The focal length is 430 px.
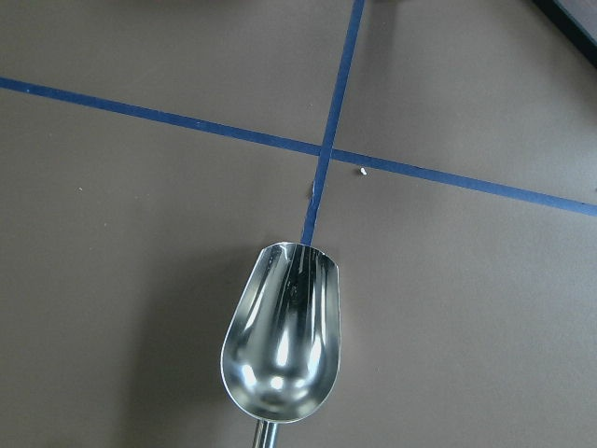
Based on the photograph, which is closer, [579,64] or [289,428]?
[289,428]

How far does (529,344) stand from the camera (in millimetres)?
398

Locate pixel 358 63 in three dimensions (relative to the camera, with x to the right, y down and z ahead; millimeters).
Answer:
(57, -153, 415)

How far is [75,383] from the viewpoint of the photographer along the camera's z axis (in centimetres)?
38.9

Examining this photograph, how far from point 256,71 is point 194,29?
0.073 metres

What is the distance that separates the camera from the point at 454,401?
15.49 inches

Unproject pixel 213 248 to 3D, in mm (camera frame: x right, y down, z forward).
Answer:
(-80, 24, 400)

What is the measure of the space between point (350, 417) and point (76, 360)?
25.3 cm

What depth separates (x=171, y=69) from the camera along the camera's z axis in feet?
1.351

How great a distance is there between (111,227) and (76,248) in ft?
0.121

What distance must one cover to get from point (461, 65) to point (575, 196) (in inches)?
6.49

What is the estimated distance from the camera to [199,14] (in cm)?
41.6

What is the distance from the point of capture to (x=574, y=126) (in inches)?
16.27

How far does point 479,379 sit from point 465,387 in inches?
0.59

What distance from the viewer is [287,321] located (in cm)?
37.3

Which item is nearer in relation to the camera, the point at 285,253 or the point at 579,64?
the point at 285,253

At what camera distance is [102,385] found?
0.390 m

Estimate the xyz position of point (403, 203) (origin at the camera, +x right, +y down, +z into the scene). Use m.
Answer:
(0.098, -0.018, 0.406)

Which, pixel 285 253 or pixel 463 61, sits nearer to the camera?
pixel 285 253

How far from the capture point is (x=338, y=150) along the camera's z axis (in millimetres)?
409

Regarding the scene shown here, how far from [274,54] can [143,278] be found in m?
0.245
